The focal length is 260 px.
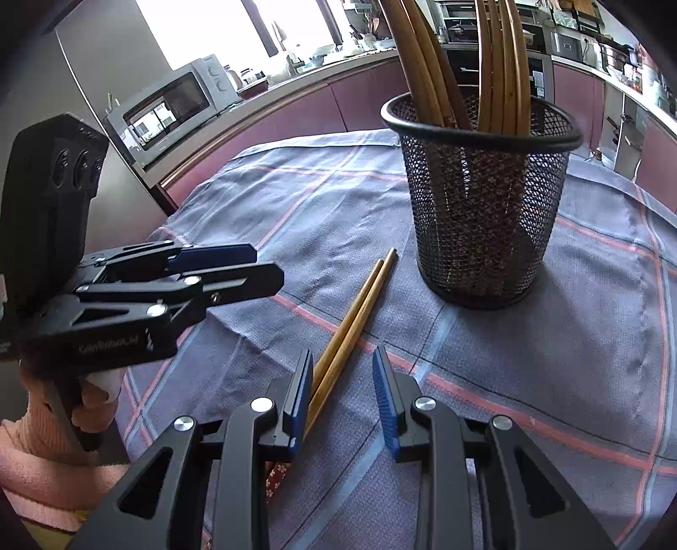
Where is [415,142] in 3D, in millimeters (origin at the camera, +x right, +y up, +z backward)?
(28, 57, -83)

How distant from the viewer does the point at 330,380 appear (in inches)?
5.08

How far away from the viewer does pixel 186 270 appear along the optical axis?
14.6cm

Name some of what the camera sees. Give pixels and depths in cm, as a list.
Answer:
- loose chopsticks (353, 322): 14.5 cm
- cup (480, 203): 8.2 cm

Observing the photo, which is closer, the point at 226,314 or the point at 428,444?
the point at 428,444

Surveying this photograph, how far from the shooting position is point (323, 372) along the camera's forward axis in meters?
0.132

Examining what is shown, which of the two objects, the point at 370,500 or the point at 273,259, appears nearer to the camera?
the point at 370,500

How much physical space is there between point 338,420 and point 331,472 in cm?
2.8

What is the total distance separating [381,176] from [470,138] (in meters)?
0.183

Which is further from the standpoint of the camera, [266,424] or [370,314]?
[370,314]

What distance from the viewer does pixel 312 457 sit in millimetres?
112

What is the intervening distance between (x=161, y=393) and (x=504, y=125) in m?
0.292

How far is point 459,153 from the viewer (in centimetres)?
6.9

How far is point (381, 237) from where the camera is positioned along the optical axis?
0.184 metres

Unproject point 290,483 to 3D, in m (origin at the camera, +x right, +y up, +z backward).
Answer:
(-0.026, -0.098, -0.106)

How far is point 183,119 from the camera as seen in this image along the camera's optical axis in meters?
0.607

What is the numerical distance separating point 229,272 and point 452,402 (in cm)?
12.6

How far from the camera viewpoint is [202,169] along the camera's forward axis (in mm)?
573
